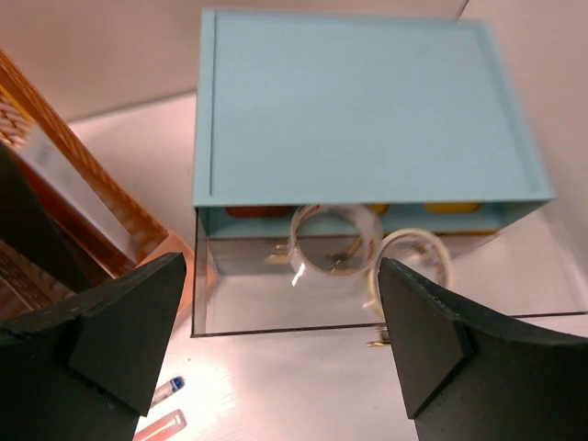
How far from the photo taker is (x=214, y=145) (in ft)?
1.030

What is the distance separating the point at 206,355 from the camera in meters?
0.464

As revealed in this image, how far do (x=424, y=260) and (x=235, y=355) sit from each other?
0.264 metres

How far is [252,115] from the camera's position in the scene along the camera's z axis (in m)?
0.330

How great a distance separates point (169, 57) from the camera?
54.3 centimetres

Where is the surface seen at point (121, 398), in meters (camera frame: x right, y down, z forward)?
(-0.047, 0.048, 0.098)

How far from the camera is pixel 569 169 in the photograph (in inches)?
23.19

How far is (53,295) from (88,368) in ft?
1.527

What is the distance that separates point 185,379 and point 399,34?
478mm

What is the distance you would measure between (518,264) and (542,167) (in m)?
0.272

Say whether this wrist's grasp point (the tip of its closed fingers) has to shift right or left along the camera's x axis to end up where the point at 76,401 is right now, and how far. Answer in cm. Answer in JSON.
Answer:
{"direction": "left", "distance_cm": 4.2}

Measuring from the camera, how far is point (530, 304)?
1.741 feet

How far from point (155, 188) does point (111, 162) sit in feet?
0.283

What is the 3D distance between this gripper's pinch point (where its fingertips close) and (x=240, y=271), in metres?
0.354

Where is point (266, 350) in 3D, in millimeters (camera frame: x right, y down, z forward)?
(-36, 166, 473)

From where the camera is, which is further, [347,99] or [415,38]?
[415,38]

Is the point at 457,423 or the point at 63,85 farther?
the point at 63,85

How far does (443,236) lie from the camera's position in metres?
0.396

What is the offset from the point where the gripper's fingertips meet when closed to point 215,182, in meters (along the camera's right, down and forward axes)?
(-0.059, -0.051, 0.151)

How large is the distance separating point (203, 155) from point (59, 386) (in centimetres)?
25.4

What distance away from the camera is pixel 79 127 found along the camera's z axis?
0.573 meters

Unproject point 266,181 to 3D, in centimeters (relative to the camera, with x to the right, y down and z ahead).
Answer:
(-2.3, -3.6, 30.5)

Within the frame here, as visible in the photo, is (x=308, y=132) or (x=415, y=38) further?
(x=415, y=38)

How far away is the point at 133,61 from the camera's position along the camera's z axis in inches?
20.64

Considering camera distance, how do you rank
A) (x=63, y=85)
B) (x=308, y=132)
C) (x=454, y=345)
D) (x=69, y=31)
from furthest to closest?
1. (x=63, y=85)
2. (x=69, y=31)
3. (x=308, y=132)
4. (x=454, y=345)

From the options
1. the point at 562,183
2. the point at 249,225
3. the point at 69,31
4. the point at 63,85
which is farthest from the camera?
the point at 562,183

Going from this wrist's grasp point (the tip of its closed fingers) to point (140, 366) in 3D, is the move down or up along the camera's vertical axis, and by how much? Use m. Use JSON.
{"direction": "down", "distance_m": 0.027}
